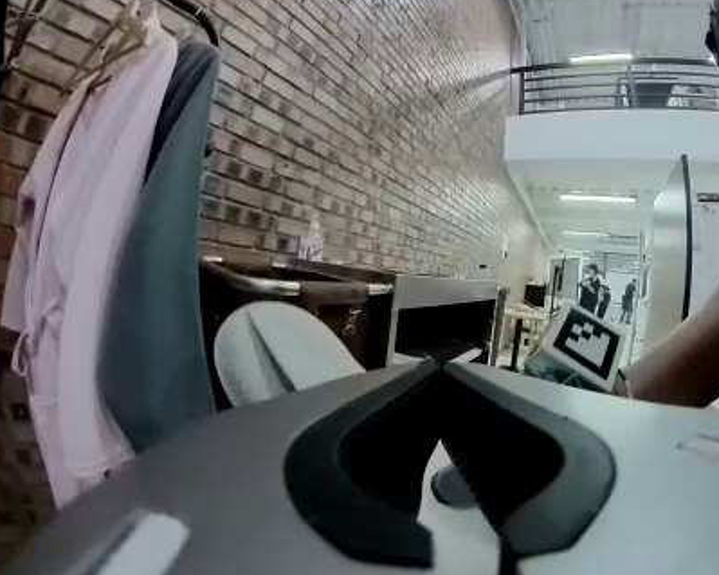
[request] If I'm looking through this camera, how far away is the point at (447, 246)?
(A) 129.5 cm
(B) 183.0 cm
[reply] (B) 183.0 cm
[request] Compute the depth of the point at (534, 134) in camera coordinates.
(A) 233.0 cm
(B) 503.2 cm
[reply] (A) 233.0 cm
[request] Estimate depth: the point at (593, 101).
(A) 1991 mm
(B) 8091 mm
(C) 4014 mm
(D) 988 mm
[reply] (A) 1991 mm
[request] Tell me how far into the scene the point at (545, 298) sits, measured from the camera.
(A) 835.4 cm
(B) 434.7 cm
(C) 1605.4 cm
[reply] (B) 434.7 cm
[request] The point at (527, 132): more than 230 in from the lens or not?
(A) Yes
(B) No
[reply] (B) No
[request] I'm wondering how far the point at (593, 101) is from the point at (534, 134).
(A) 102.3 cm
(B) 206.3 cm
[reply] (A) 102.3 cm
